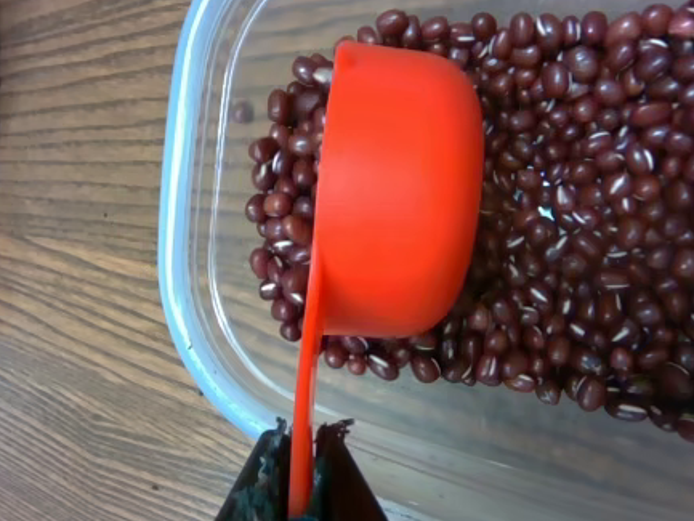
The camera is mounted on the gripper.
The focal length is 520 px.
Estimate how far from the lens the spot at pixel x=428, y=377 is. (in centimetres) 13.2 centimetres
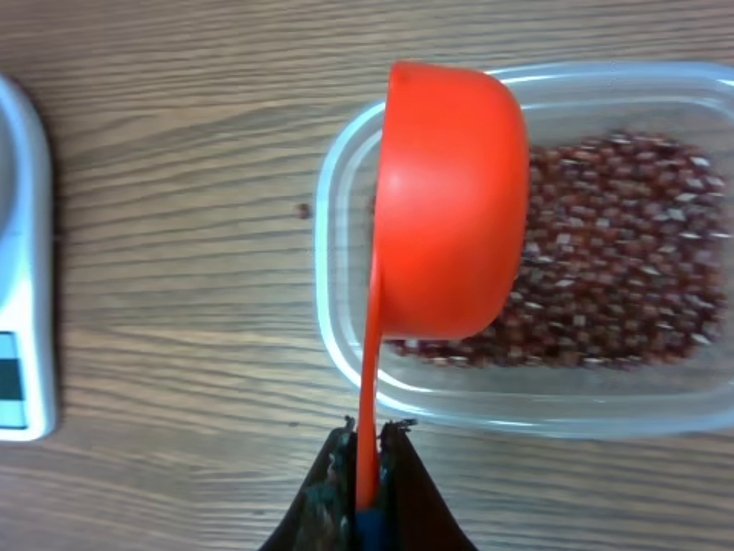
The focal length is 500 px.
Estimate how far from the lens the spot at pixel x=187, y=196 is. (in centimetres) 27.3 centimetres
